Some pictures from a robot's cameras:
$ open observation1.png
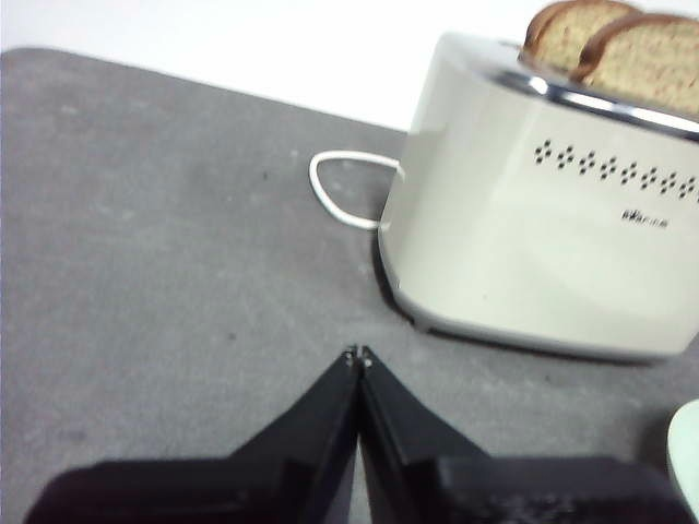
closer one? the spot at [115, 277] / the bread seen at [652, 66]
bread seen at [652, 66]
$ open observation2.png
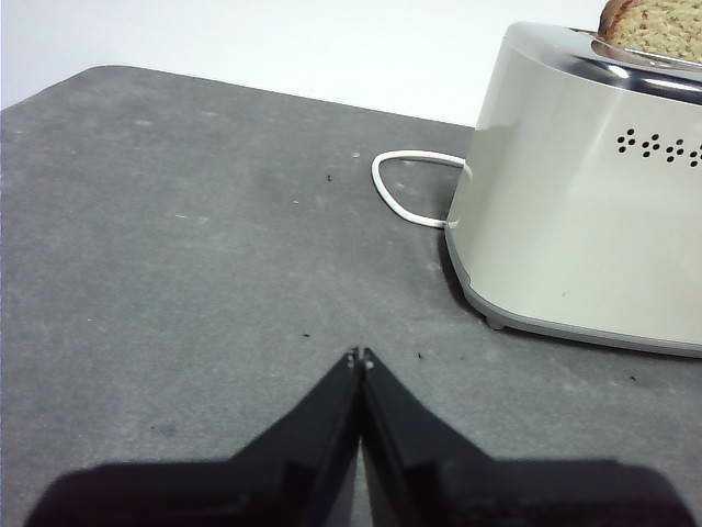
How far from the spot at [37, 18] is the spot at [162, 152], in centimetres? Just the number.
37.9
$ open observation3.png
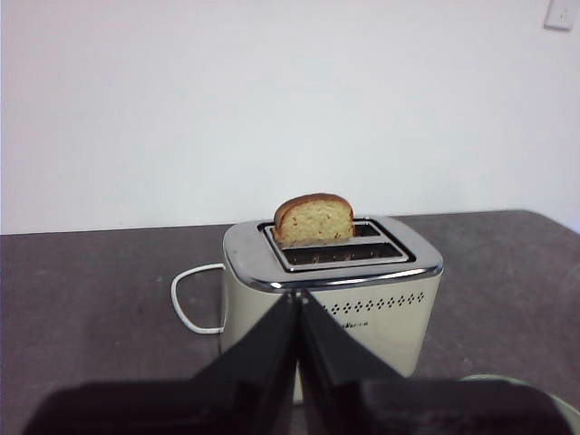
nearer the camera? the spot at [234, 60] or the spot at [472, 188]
spot at [234, 60]
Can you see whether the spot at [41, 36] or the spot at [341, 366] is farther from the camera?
spot at [41, 36]
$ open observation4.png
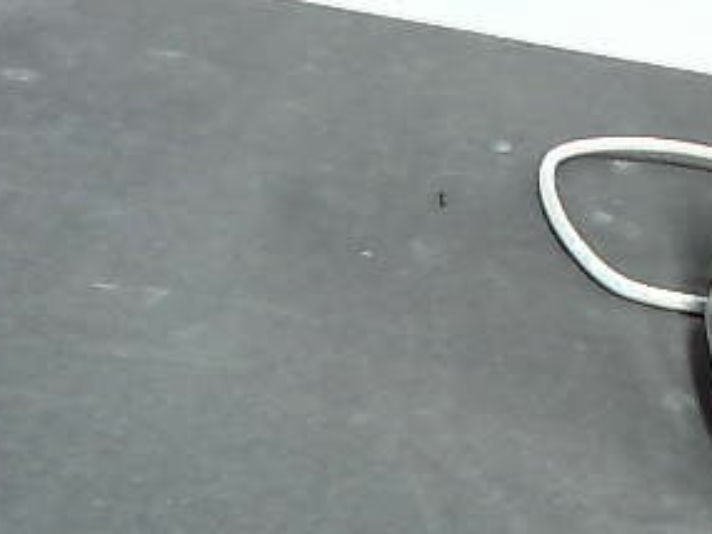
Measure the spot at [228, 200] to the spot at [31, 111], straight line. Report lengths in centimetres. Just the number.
11.9
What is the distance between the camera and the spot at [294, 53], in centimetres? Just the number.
68.1
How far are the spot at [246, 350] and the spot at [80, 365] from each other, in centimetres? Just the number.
5.3
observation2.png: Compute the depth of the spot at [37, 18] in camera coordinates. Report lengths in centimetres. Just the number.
68.3
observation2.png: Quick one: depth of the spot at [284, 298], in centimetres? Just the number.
34.4
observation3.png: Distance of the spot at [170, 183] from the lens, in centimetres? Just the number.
84.2
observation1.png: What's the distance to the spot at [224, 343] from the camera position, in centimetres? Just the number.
30.3
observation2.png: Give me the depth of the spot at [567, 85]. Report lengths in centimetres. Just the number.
26.0
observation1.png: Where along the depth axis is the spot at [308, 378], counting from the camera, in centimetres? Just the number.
29.5
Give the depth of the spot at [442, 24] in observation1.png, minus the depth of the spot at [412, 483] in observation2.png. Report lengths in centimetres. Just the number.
64.5
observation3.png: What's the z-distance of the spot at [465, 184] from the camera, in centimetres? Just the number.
107.8
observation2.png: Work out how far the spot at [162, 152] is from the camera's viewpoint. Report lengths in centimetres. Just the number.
50.3
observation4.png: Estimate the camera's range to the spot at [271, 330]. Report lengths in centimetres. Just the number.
41.1
